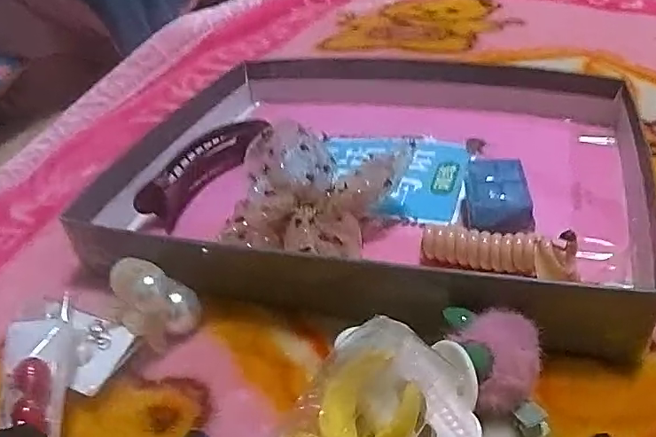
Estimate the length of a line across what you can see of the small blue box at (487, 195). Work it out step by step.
Actual span ≈ 3.2 cm
Edge pixels: (464, 195), (529, 195)
Span in pixels = 529 − 464 = 65 px
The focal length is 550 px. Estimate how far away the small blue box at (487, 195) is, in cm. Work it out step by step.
Depth = focal length × actual span ÷ span in pixels = 550 × 3.2 ÷ 65 = 27.1 cm
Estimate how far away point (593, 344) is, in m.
0.212
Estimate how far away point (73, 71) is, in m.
0.548
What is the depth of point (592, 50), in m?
0.472
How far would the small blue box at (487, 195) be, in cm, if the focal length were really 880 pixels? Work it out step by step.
Depth = focal length × actual span ÷ span in pixels = 880 × 3.2 ÷ 65 = 43.3 cm
